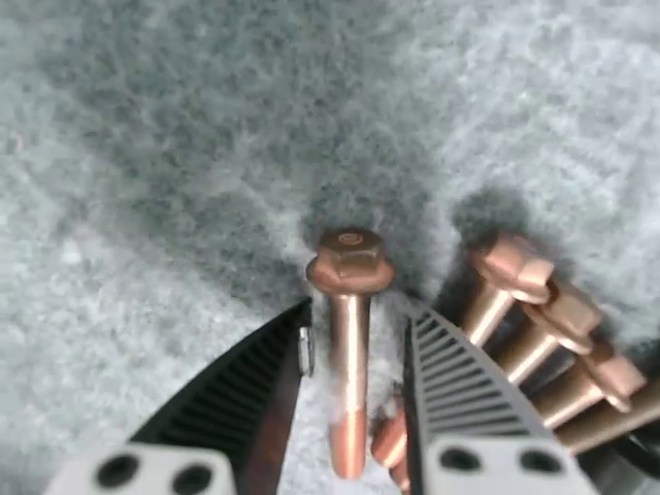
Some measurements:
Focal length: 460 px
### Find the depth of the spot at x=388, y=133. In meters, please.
0.100

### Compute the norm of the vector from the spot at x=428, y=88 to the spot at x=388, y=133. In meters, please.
0.012

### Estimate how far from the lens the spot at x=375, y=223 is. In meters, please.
0.106

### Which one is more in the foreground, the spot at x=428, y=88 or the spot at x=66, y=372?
spot at x=428, y=88

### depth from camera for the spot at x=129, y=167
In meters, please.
0.100

